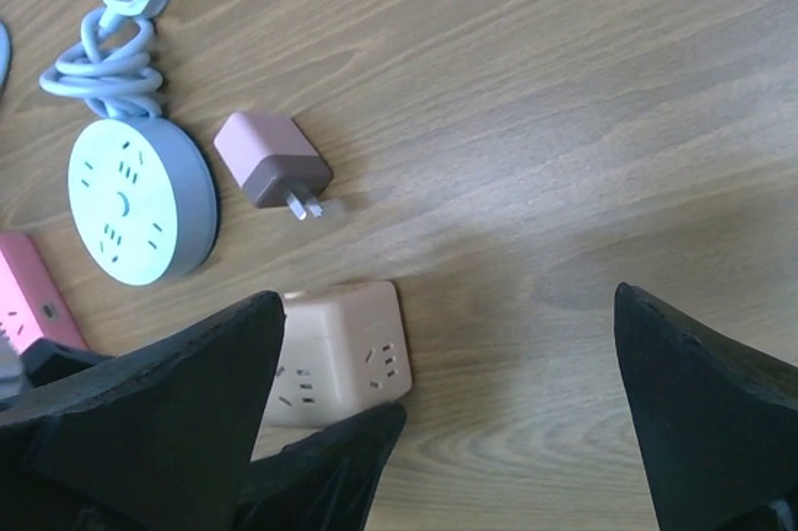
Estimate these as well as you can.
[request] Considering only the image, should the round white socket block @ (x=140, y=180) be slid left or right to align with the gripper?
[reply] right
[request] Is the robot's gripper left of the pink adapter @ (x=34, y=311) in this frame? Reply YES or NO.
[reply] NO
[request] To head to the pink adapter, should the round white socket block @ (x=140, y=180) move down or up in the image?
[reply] down
